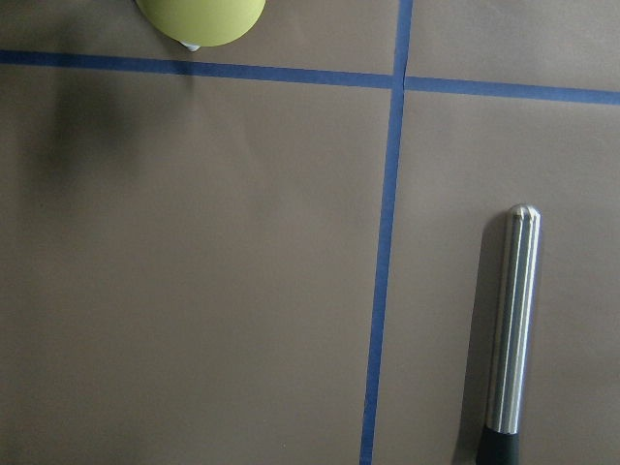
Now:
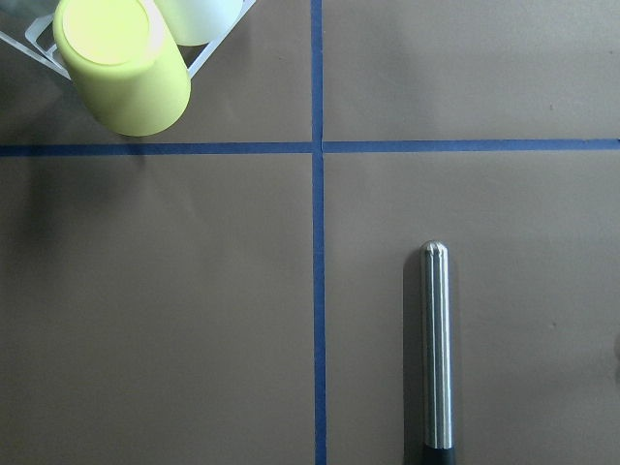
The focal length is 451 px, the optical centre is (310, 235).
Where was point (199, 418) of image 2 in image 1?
[238, 380]
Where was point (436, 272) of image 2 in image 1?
[524, 241]
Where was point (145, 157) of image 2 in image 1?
[194, 78]
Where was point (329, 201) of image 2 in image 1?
[406, 148]
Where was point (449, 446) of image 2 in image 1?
[514, 431]
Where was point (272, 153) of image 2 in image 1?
[345, 85]
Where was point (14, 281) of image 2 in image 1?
[35, 213]
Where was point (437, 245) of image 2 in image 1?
[529, 210]
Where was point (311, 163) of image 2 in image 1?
[389, 101]
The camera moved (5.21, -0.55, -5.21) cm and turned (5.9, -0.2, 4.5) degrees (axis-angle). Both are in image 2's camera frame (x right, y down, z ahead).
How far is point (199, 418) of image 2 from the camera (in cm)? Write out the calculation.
Same point in image 1: (238, 380)
Lens distortion: small
Without the rotation = (238, 380) rotated by (-5.9, 0.2, -4.5) degrees = (251, 439)
Shift in x = 251 - 199 = 52 px
Pixels from centre = 251 - 310 = -59 px
Depth = (focal length · move right - pixels from centre · move ahead) / shift = (451 · 5.21 - (-59) · (-5.21)) / 52 = (2349.71 - 307.39) / 52 = 2042.32 / 52 = 39.3 cm
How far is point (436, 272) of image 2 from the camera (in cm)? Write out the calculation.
Same point in image 1: (524, 241)
Lens distortion: small
Without the rotation = (524, 241) rotated by (-5.9, 0.2, -4.5) degrees = (529, 271)
Shift in x = 529 - 436 = 93 px
Pixels from centre = 529 - 310 = 219 px
Depth = (focal length · move right - pixels from centre · move ahead) / shift = (451 · 5.21 - 219 · (-5.21)) / 93 = (2349.71 - (-1140.99)) / 93 = 3490.7 / 93 = 37.5 cm
